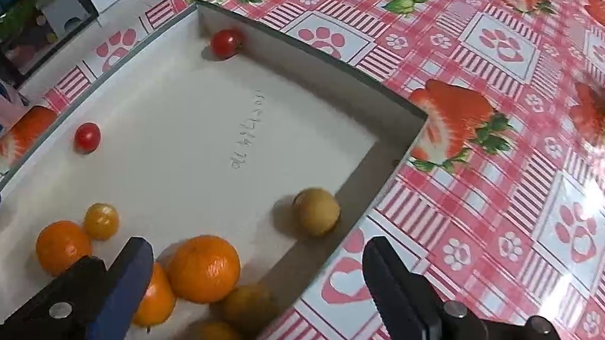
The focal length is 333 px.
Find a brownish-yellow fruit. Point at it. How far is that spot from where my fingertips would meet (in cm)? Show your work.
Where the fingertips would meet: at (258, 248), depth ~ 12.9 cm
Brownish-yellow fruit: at (315, 211), depth ~ 17.1 cm
Forward = object depth - fingertip depth = 17.1 - 12.9 = 4.2 cm
Right of the fingertips ~ 3.0 cm
Down from the fingertips ~ -0.7 cm
Straight-line distance = sqrt(forward**2 + right**2 + down**2) = sqrt(4.2**2 + 3.0**2 + (-0.7)**2) = 5.2 cm
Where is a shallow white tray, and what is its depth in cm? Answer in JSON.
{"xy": [211, 133], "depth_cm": 23.2}
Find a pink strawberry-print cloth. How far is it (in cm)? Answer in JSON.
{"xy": [509, 89], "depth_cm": 20.8}
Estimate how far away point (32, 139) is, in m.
0.247
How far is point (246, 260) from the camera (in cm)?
18.4
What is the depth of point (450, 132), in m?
0.203
